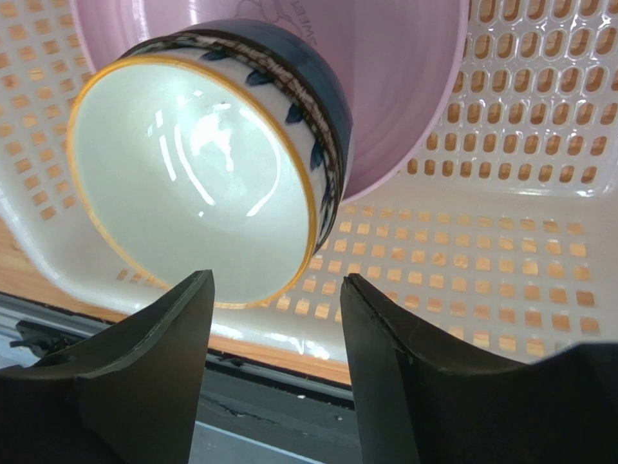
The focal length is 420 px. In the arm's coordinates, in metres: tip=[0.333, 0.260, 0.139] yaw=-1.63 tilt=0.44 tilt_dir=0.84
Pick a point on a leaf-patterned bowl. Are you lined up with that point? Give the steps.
Leaf-patterned bowl: pixel (208, 139)
Where the gripper would land: (288, 253)
Error right in the image ≈ -0.033 m
Error up in the image ≈ 0.040 m
Image right, in the arm's axes = (cos(yaw), sin(yaw)) = (cos(-1.63), sin(-1.63)) = (-0.059, -0.998)
Image up, in the arm's axes = (-sin(yaw), cos(yaw)) = (0.998, -0.059)
Move = error right × image right + error up × image up = -0.033 × (-0.059, -0.998) + 0.040 × (0.998, -0.059) = (0.042, 0.031) m
Target = tip + move = (0.333, 0.260) + (0.042, 0.031) = (0.375, 0.291) m
Distance to move = √(0.042² + 0.031²) = 0.052 m
Lined up (within 0.02 m)? 0.052 ≥ 0.02, so no
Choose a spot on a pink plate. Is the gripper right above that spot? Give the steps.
Pink plate: pixel (388, 44)
Where the gripper would land: (288, 253)
Error right in the image ≈ 0.017 m
Error up in the image ≈ 0.058 m
Image right, in the arm's axes = (cos(yaw), sin(yaw)) = (cos(-1.63), sin(-1.63)) = (-0.059, -0.998)
Image up, in the arm's axes = (-sin(yaw), cos(yaw)) = (0.998, -0.059)
Move = error right × image right + error up × image up = 0.017 × (-0.059, -0.998) + 0.058 × (0.998, -0.059) = (0.057, -0.020) m
Target = tip + move = (0.333, 0.260) + (0.057, -0.020) = (0.390, 0.240) m
Distance to move = √(0.057² + (-0.020)²) = 0.060 m
Lined up (within 0.02 m)? 0.060 ≥ 0.02, so no
